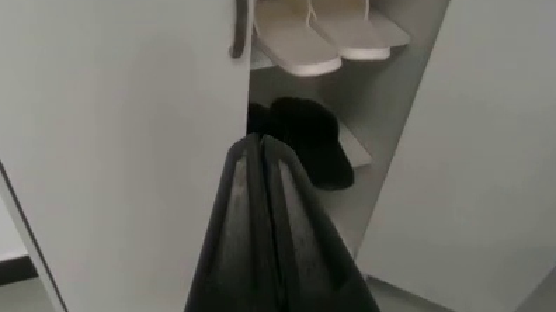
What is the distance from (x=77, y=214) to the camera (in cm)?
52.4

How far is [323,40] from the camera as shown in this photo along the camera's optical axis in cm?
61.2

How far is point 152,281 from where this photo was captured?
2.227ft

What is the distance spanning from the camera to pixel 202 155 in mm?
549

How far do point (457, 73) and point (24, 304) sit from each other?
955mm

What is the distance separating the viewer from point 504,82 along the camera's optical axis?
610 mm

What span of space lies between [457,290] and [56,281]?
68.2 centimetres

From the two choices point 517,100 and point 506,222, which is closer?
point 517,100

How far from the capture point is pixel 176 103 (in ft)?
1.583

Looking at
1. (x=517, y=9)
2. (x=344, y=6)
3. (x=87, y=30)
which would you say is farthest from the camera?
(x=344, y=6)

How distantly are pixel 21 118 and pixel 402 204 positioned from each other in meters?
0.595

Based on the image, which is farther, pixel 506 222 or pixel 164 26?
pixel 506 222

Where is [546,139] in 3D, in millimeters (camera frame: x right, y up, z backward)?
(341, 20, -635)

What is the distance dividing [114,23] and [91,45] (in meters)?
0.029

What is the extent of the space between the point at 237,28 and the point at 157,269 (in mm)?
389

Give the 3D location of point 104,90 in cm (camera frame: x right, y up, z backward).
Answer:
(-17.2, 6.5, -43.5)

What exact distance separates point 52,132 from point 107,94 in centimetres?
6.9

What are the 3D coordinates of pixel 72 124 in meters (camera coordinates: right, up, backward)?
(-0.209, 0.032, -0.441)

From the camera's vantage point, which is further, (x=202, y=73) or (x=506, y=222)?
(x=506, y=222)

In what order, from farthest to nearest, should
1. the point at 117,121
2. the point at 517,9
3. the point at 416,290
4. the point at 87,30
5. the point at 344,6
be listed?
the point at 416,290 > the point at 344,6 > the point at 517,9 > the point at 117,121 > the point at 87,30

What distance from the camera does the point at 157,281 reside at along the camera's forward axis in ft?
2.250

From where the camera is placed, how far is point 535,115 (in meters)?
0.622

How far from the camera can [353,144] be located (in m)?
0.856
